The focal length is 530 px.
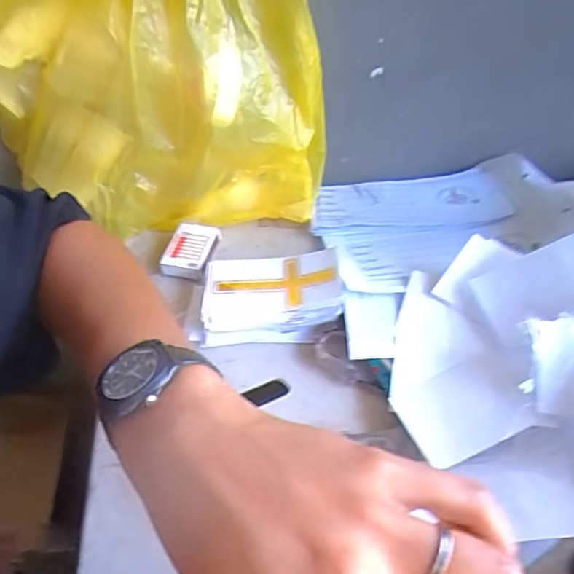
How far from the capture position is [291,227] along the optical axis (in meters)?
0.503

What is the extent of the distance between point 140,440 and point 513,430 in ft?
0.806

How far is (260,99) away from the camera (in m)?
0.410

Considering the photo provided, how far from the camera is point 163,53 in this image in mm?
385

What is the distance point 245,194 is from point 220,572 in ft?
1.206

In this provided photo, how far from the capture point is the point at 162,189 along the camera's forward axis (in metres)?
0.465

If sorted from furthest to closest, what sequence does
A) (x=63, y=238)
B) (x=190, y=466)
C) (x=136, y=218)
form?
(x=136, y=218), (x=63, y=238), (x=190, y=466)

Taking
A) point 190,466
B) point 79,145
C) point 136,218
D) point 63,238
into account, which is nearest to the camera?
point 190,466

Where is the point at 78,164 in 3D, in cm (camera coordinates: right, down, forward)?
(-17.4, -10.2, 44.1)

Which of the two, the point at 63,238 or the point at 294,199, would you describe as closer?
the point at 63,238

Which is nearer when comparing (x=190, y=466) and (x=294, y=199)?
(x=190, y=466)

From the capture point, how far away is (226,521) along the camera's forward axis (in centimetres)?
17.0

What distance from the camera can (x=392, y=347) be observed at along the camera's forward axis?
387 mm

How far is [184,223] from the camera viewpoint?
482 mm

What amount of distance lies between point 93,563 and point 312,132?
0.353 m

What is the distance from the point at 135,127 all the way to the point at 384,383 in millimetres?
278

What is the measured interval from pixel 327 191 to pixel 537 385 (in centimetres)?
28.6

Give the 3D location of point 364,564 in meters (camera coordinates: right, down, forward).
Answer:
(0.023, 0.083, 0.158)

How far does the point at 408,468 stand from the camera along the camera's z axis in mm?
186

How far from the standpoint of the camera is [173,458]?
0.624 feet

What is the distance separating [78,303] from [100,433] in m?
0.123

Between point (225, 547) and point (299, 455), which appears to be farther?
point (299, 455)

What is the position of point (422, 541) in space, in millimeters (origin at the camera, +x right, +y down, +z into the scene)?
(43, 80, 166)
